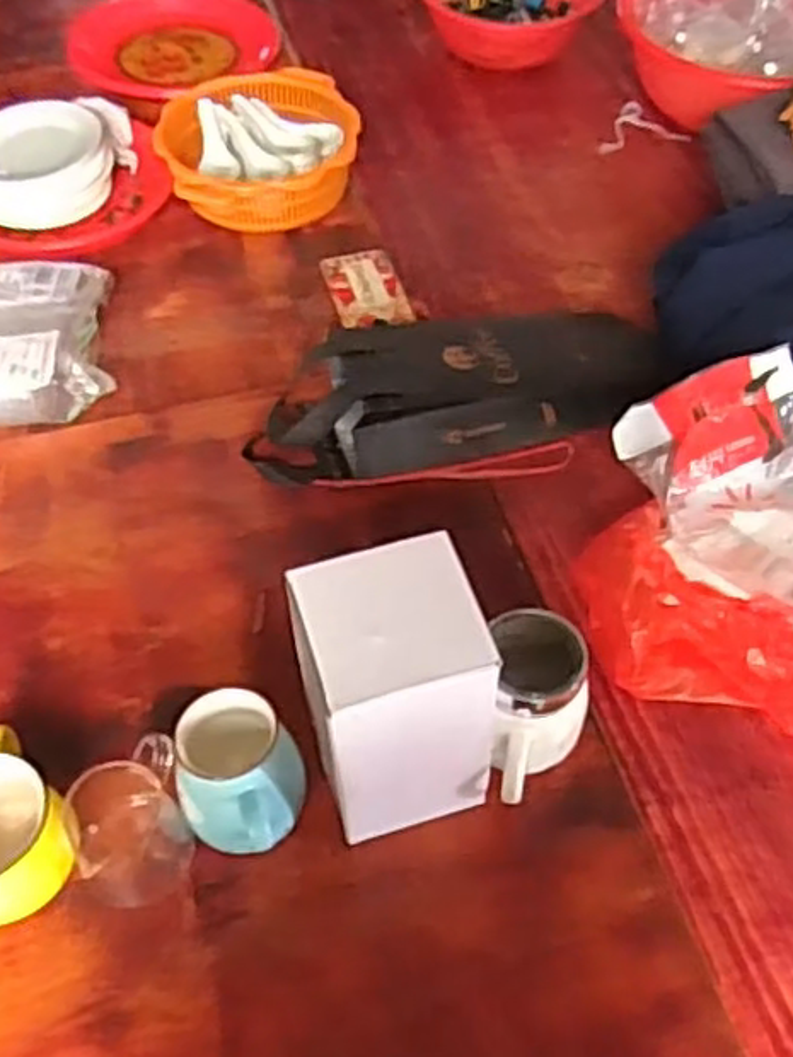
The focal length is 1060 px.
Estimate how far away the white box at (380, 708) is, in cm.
70.0
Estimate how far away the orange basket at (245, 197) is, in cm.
119.5
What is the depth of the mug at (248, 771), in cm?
70.6
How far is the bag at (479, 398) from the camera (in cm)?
95.6
